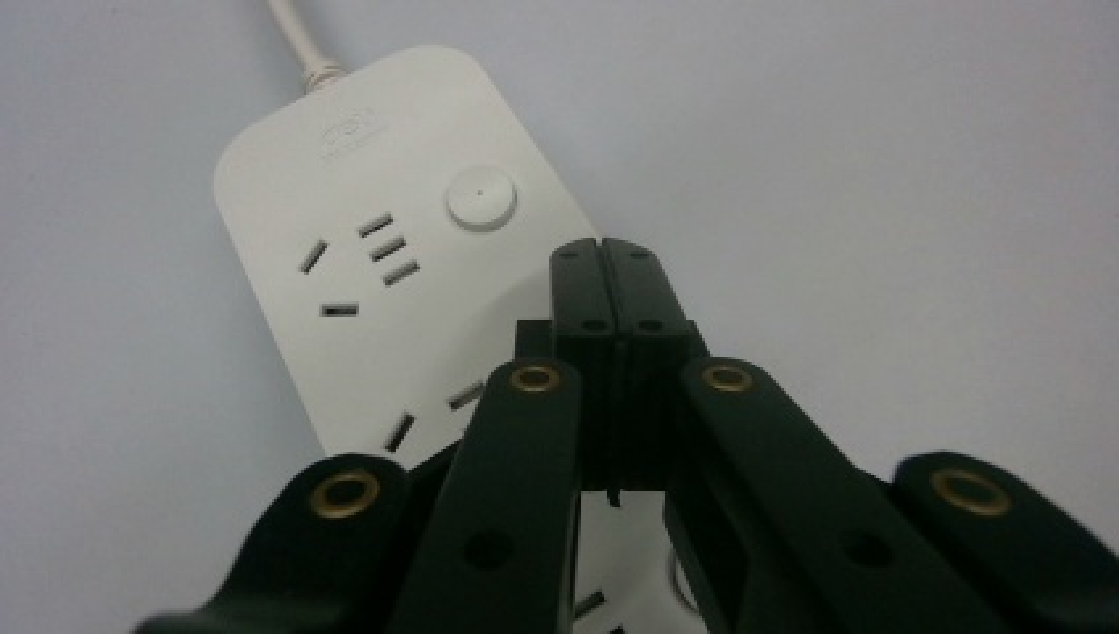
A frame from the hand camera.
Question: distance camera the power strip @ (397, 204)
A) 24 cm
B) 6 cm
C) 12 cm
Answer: C

